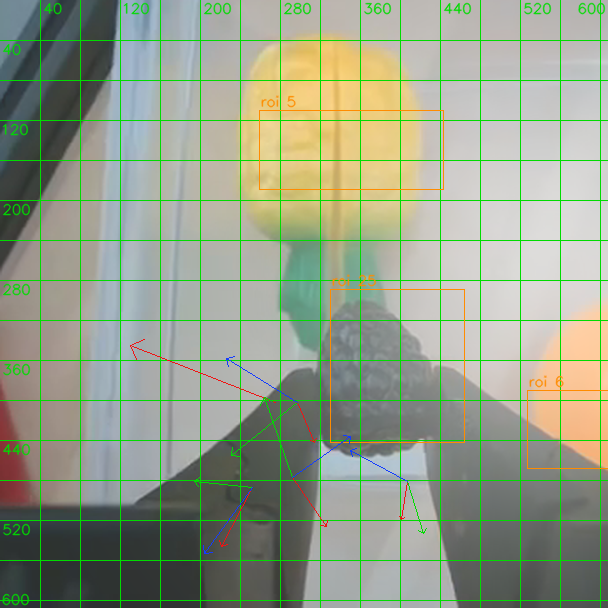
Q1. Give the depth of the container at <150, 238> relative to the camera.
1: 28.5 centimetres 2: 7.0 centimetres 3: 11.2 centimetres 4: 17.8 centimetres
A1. 4

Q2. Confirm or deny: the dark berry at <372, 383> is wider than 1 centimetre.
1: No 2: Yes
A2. 2

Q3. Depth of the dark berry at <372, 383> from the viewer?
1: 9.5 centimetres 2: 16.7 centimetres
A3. 1

